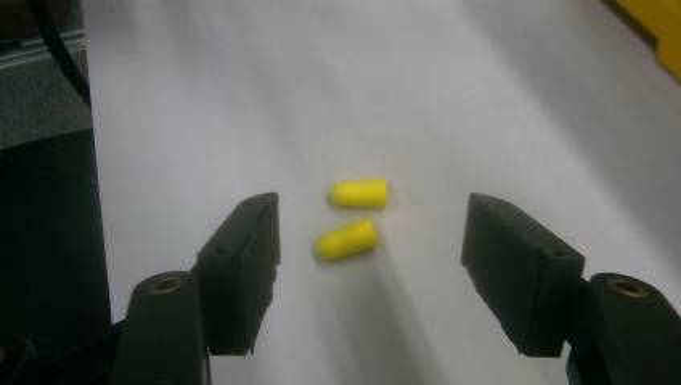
Operator: Tell me the width of the small yellow foam cylinder near (350,239) in the real world. Give it in centimeters.
Robot: roughly 1 centimeter
